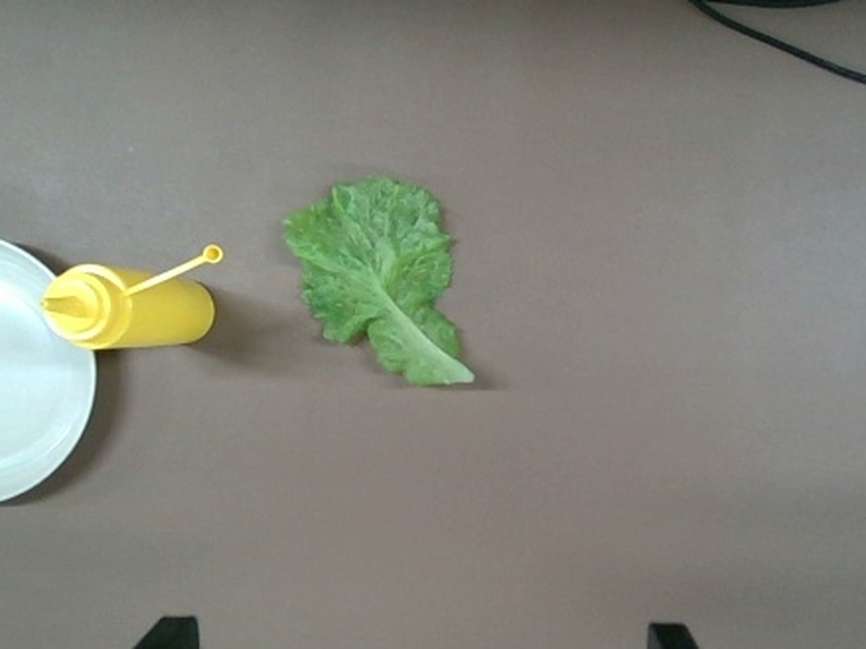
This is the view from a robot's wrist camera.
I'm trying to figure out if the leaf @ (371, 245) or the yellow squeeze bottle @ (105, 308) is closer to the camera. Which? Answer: The yellow squeeze bottle
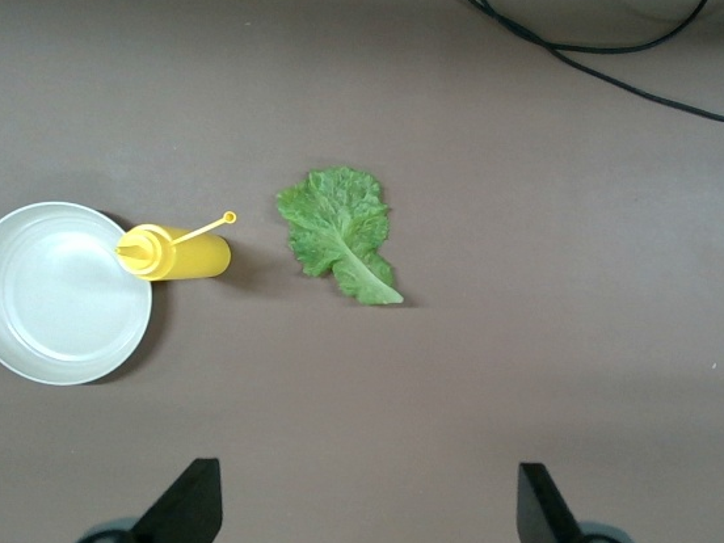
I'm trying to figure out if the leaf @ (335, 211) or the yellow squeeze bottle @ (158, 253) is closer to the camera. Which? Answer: The yellow squeeze bottle
